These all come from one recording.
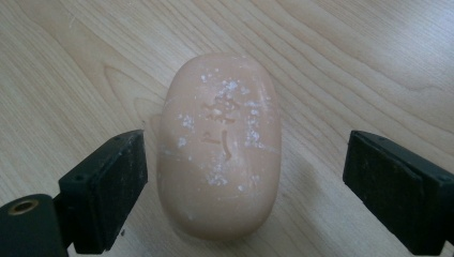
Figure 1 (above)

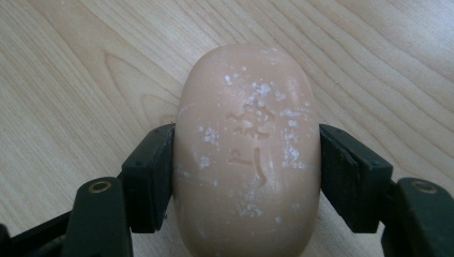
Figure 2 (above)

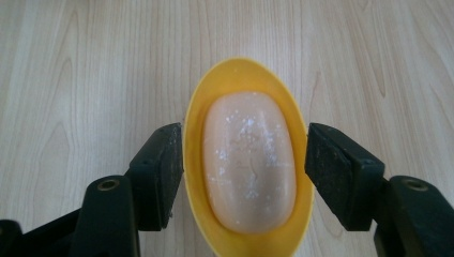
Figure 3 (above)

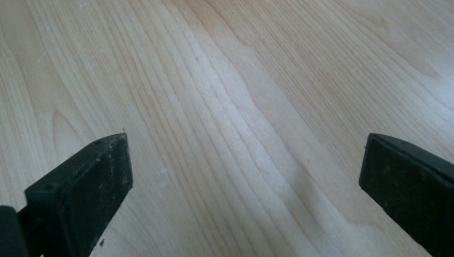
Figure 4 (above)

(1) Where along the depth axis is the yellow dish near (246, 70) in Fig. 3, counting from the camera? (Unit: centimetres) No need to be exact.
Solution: 15 centimeters
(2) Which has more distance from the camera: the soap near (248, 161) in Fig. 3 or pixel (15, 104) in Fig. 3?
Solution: Pixel (15, 104) in Fig. 3
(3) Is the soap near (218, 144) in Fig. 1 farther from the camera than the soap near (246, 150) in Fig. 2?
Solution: Yes
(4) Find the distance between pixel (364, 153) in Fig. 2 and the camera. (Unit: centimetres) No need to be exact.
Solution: 7 centimeters
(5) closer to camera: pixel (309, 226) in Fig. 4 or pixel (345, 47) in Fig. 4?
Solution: Pixel (309, 226) in Fig. 4
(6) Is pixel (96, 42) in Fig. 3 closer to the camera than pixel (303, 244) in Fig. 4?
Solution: No
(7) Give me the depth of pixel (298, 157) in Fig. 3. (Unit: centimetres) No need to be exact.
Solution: 14 centimeters
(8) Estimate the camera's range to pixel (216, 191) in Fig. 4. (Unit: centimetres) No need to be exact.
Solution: 13 centimeters
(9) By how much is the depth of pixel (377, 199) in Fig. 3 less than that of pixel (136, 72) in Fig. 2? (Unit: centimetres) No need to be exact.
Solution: 5 centimeters
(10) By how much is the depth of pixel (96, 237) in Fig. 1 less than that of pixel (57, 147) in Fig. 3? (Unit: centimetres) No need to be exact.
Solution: 12 centimeters
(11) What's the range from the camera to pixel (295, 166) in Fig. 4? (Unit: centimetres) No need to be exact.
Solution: 13 centimeters
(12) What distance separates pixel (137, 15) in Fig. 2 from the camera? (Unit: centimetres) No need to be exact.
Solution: 12 centimeters
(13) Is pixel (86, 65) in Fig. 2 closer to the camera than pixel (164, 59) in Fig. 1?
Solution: Yes
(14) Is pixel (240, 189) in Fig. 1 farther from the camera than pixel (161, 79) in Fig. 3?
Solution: No
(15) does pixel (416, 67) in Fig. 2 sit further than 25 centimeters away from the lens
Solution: No
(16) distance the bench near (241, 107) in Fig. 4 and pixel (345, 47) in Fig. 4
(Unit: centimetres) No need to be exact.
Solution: 8 centimeters
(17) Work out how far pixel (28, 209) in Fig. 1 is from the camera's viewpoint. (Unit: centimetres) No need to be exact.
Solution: 6 centimeters
